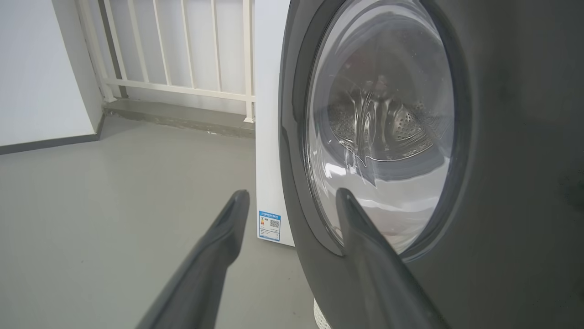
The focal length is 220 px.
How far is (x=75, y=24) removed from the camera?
1299mm

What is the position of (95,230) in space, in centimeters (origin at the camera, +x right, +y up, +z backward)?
(-68.4, -18.7, -73.8)

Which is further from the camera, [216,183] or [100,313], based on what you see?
[216,183]

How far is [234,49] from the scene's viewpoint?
1235 millimetres

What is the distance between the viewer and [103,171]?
3.472ft

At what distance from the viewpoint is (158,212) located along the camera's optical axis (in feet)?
2.76

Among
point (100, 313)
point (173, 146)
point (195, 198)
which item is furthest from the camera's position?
point (173, 146)

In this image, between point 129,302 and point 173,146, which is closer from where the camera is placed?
point 129,302

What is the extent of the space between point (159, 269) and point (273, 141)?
0.50m

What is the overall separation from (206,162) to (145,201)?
1.204 feet

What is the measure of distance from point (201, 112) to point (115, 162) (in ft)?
1.97

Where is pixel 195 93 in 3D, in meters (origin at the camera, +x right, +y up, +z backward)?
(-0.637, 0.533, -1.415)

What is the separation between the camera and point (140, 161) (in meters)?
1.16

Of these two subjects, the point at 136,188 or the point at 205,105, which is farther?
the point at 205,105

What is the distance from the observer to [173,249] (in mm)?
701

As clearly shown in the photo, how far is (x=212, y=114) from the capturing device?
1.48m

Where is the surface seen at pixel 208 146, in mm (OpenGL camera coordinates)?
(-508, 177, -1321)

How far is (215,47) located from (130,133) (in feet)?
2.75

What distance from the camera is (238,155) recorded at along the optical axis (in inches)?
50.01

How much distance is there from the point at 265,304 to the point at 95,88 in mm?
1869

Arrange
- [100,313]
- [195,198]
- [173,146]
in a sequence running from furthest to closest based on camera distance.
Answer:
[173,146]
[195,198]
[100,313]

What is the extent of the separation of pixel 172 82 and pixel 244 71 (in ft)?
1.80

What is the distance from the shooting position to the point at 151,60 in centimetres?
140.6
